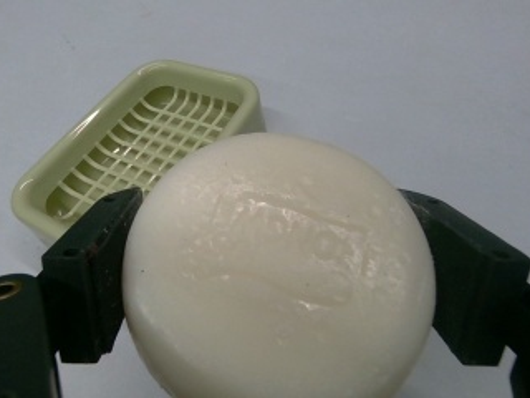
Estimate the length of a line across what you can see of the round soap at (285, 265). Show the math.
True size ≈ 6.1 cm
Opposite edges: (125, 265), (431, 265)
Size in the image = 431 − 125 = 306 px
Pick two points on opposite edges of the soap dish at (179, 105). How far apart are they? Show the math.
True size ≈ 12.7 cm
Opposite edges: (12, 202), (241, 77)
Size in the image = √((241 − 12)² + (202 − 77)²) = 261 px
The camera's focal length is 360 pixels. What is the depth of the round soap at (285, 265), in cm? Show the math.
Depth = focal length × true size / size in the image = 360 × 6.1 / 306 = 7.2 cm
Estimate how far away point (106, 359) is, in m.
0.151
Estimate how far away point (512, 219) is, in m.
0.158
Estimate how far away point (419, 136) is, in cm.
19.2
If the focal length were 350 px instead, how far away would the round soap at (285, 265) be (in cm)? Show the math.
Depth = focal length × true size / size in the image = 350 × 6.1 / 306 = 7.0 cm
